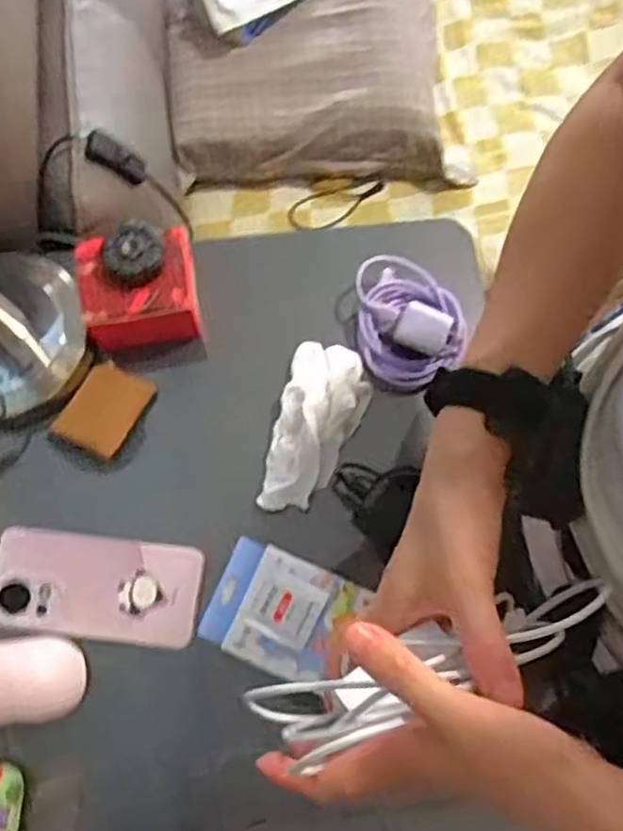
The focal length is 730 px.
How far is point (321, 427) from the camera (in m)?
0.584
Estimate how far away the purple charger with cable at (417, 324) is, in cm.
62.2
